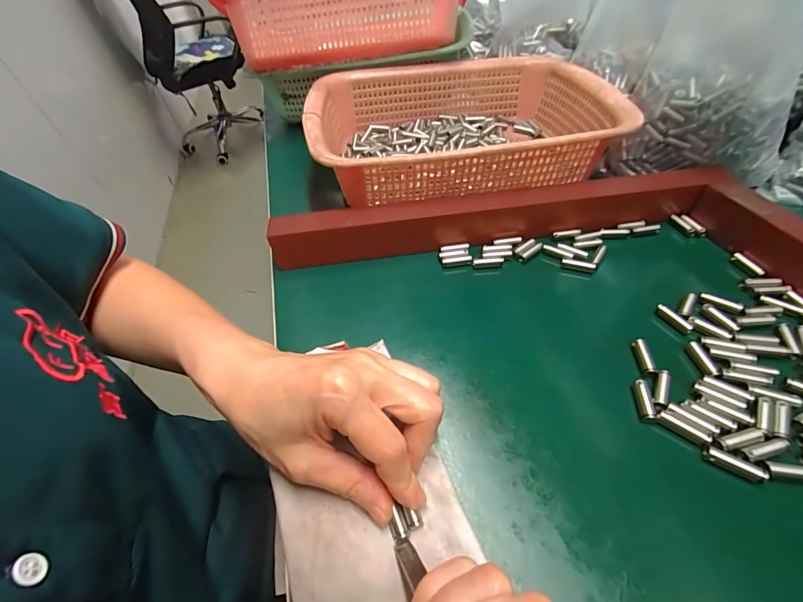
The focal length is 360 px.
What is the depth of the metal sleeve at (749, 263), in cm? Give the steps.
Endpoints: (732, 254), (762, 275)
Physical size ≈ 2.9 cm
Size in the image = √((762 − 732)² + (275 − 254)²) = 37 px
Distance from the camera = focal length × physical size / size in the image = 360 × 2.9 / 37 = 28.2 cm
